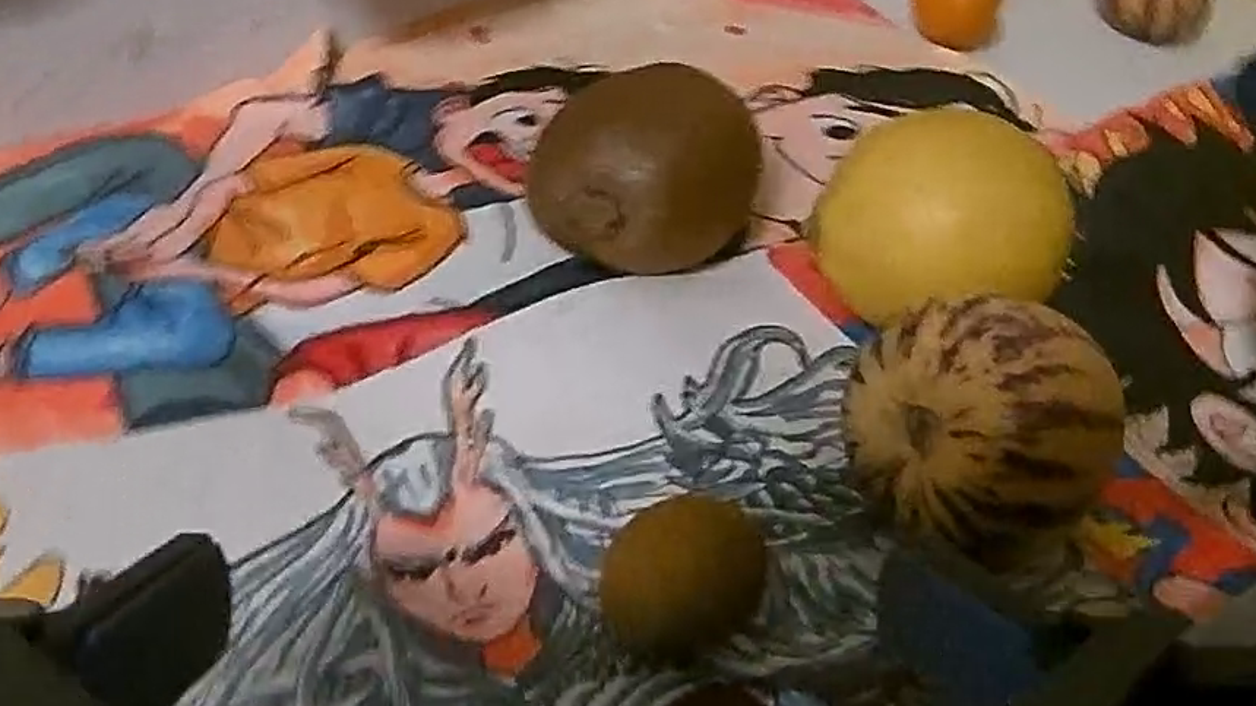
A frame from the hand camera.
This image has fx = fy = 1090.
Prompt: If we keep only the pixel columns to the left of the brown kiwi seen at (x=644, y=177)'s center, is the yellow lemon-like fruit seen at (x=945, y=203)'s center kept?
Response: No.

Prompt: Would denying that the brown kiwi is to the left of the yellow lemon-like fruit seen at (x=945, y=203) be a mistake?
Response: Yes.

